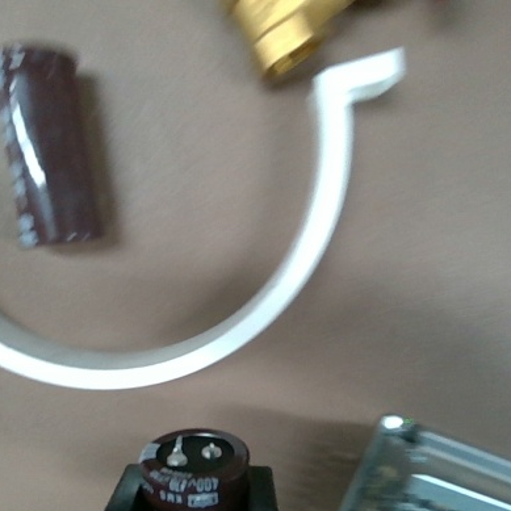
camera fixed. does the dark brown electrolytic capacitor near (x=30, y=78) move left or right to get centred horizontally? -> right
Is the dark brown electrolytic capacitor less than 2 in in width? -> Yes.
